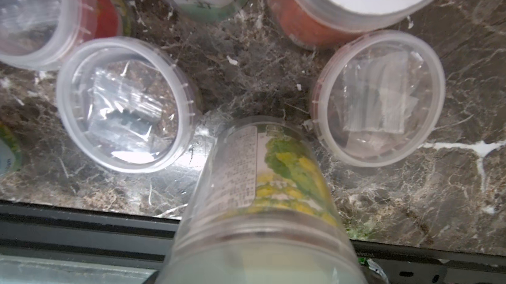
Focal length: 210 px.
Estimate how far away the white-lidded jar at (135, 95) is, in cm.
11.6
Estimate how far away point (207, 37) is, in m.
0.158
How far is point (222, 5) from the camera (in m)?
0.128
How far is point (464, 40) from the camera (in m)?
0.162
